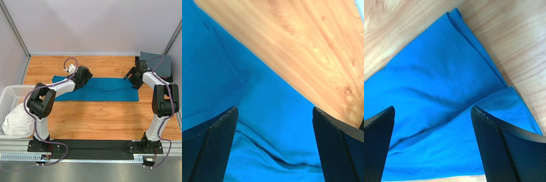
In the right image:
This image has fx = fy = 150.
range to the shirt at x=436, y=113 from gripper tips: 4.7 cm
